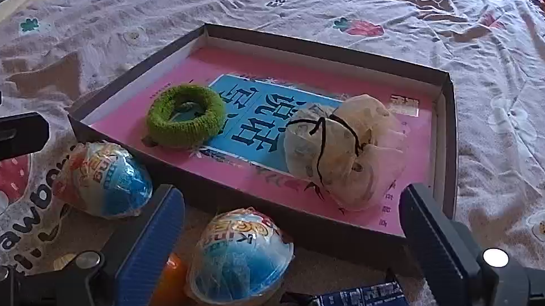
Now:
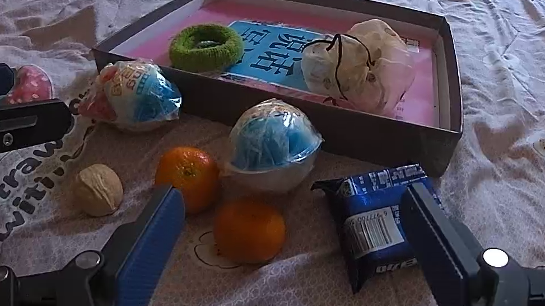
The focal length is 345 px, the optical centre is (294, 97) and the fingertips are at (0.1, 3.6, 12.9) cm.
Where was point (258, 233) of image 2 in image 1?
out of view
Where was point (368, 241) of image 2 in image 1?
out of view
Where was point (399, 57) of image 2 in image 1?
[390, 142]
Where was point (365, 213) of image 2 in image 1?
out of view
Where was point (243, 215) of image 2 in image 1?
out of view
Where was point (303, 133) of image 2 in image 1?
[269, 257]
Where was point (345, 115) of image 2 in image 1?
[322, 221]
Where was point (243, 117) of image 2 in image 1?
[207, 233]
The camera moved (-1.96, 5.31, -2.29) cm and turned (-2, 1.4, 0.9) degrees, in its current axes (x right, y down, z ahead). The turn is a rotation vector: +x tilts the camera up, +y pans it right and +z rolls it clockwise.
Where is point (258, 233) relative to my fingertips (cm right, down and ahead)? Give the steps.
Same point in image 1: out of view, so can't triangulate
Depth by eye ≈ 16.2 cm
Right of the camera ≈ -1.8 cm
Down from the camera ≈ 6.8 cm
Offset = (right, down, depth) - fingertips = (-1.8, 6.8, 16.2) - (0.1, 3.6, 12.9) = (-1.9, 3.2, 3.3) cm
Is that point where the fingertips would close? no
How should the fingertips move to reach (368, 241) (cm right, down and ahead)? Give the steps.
Same point in image 1: out of view, so can't triangulate
Depth by eye ≈ 15.5 cm
Right of the camera ≈ 3.6 cm
Down from the camera ≈ 7.0 cm
Offset = (right, down, depth) - fingertips = (3.6, 7.0, 15.5) - (0.1, 3.6, 12.9) = (3.5, 3.4, 2.6) cm
Is that point where the fingertips would close? no
